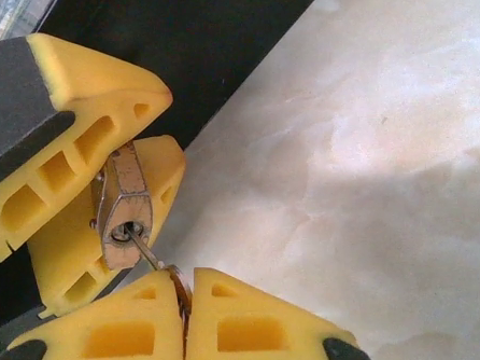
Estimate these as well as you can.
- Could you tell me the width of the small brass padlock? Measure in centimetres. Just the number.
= 1.5
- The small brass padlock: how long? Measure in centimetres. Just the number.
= 3.6
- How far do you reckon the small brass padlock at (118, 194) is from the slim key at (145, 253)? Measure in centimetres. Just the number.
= 1.8
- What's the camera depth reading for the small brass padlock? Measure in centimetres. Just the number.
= 10.8
